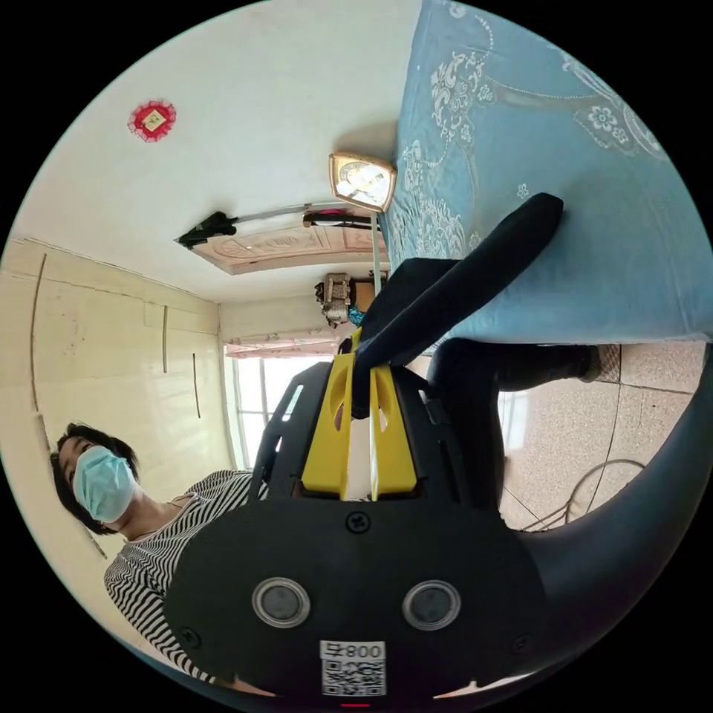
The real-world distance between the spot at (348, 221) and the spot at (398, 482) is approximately 1.7m.
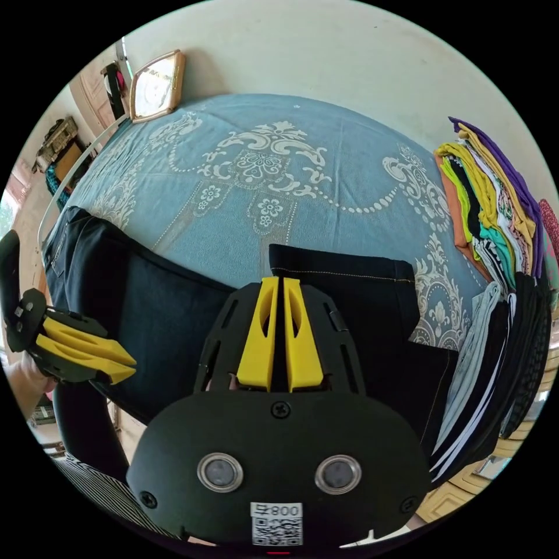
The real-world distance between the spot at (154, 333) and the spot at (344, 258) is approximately 0.3m.
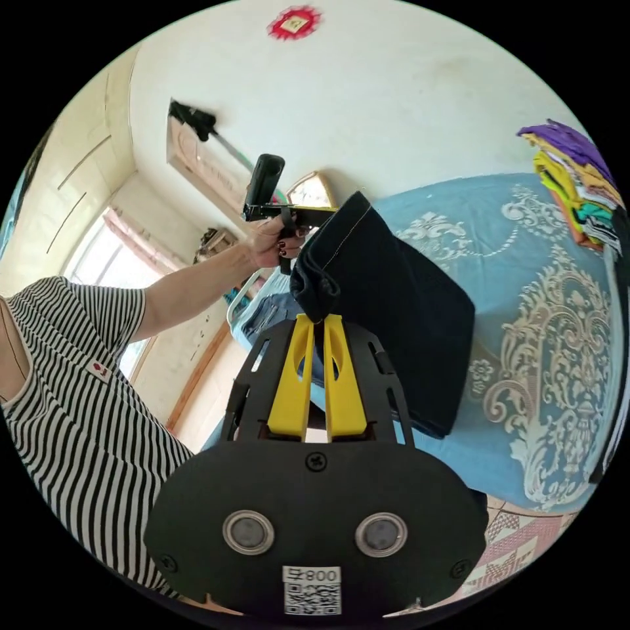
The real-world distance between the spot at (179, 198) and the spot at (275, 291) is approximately 2.6m.
